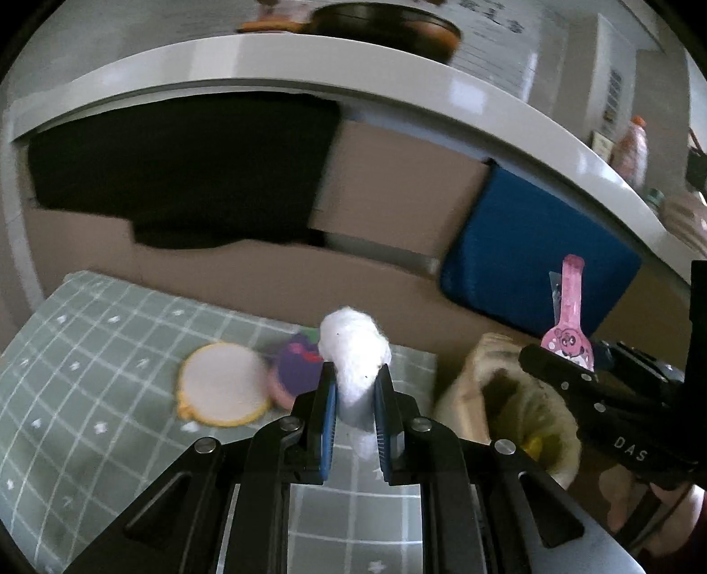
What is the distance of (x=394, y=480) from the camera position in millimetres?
59

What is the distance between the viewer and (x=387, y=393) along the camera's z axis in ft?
0.292

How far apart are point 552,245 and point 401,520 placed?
14.11 inches

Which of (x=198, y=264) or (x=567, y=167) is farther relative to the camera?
(x=198, y=264)

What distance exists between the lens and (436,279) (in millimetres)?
335

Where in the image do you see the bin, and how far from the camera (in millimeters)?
[524, 399], 347 millimeters

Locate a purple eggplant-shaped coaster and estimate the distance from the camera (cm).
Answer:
(299, 372), 26.4 cm

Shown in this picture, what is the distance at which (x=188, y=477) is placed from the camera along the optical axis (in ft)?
0.156

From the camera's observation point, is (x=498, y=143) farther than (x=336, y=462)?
Yes

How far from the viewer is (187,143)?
234 millimetres

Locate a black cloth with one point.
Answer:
[182,170]

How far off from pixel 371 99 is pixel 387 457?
0.291 m

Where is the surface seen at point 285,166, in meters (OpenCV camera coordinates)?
(-0.067, -0.120, 0.252)

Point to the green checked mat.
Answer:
(105,399)

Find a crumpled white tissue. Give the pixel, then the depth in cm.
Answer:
[355,354], 10.8 cm

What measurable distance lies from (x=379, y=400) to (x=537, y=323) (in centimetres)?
38.6

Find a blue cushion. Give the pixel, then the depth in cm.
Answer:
(533, 251), 29.6 cm

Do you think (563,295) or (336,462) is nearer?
(563,295)

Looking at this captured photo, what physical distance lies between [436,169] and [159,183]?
0.319 meters

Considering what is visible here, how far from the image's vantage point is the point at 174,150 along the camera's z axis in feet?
0.777

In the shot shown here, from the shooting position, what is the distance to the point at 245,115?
22.5 cm

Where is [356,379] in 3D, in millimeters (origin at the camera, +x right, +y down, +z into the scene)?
(1, 35, 102)

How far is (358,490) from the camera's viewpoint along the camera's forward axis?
20.1 centimetres
